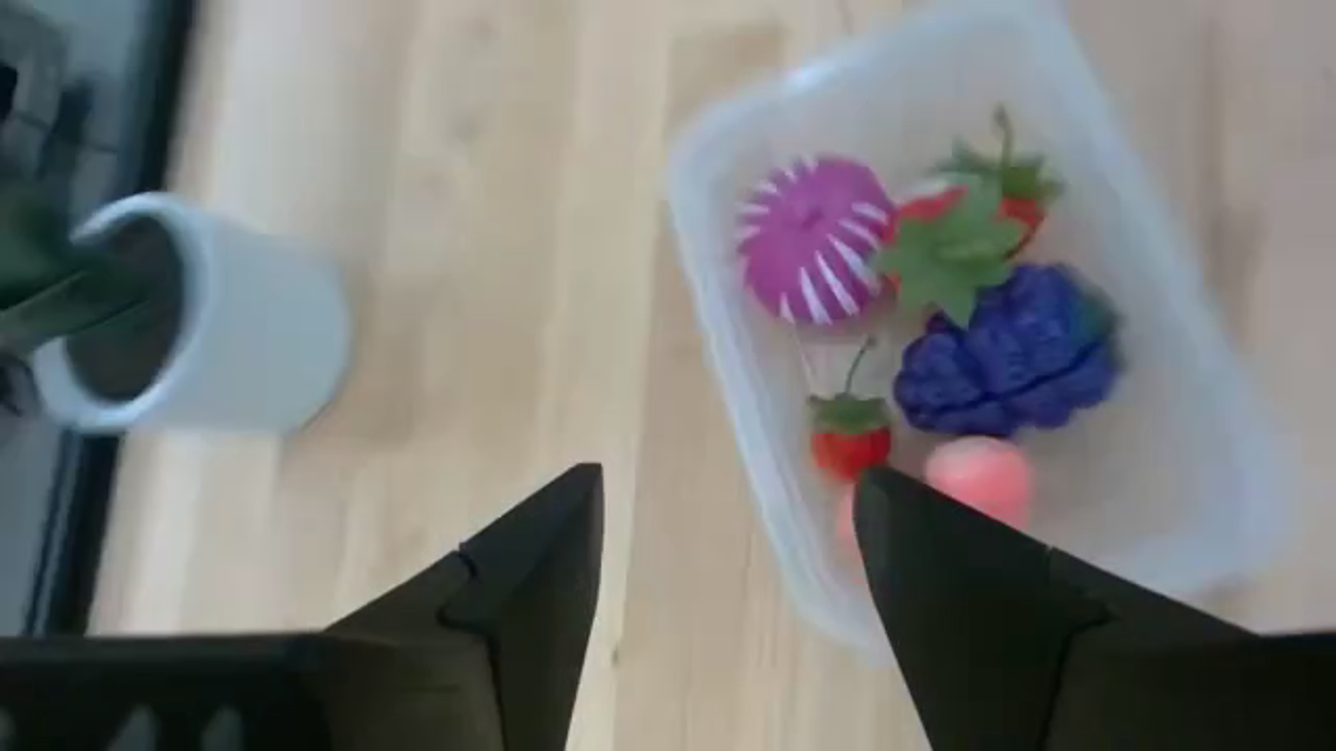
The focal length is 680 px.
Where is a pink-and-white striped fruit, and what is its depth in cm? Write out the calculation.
Position in the image: (819, 209)
Edge pixels: (817, 159), (817, 324)
Apparent span = 324 − 159 = 165 px
Real span ≈ 5.2 cm
Depth = focal length × real span / apparent span = 680 × 5.2 / 165 = 21.4 cm
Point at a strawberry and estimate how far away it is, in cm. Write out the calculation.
Position in the image: (850, 420)
Edge pixels: (813, 414), (886, 407)
Apparent span = √((886 − 813)² + (414 − 407)²) = 73 px
Real span ≈ 2.4 cm
Depth = focal length × real span / apparent span = 680 × 2.4 / 73 = 22.4 cm
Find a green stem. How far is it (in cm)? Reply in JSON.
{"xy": [869, 343], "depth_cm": 24.0}
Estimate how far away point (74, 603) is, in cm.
34.7
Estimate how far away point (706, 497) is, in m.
0.25
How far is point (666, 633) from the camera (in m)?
0.25
